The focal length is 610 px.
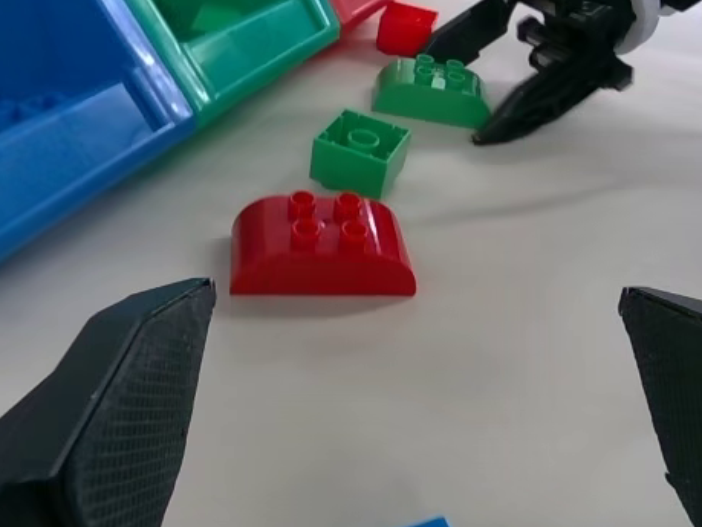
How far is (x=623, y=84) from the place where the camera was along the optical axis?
1.050 feet

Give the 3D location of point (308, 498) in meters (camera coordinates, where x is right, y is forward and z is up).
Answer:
(-0.011, 0.150, -0.059)

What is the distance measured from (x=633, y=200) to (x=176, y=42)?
0.681 feet

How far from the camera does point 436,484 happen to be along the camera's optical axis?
157 mm

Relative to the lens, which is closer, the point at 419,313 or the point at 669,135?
the point at 419,313

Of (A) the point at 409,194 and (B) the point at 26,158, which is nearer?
(B) the point at 26,158

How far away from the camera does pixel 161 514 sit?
0.255ft

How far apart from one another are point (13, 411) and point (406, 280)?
15.3 cm

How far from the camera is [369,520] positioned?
0.485 ft

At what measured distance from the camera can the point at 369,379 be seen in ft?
0.592

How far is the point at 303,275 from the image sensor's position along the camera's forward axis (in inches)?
7.83

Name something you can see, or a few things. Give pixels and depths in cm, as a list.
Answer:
- small red block (406, 29): 34.6 cm

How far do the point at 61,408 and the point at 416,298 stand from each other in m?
0.155

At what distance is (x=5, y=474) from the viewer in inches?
2.25

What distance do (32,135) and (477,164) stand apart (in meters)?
0.183

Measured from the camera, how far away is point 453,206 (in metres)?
0.252

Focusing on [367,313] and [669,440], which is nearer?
[669,440]

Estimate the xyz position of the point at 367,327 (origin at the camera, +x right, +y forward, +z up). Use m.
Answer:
(0.006, 0.197, -0.021)
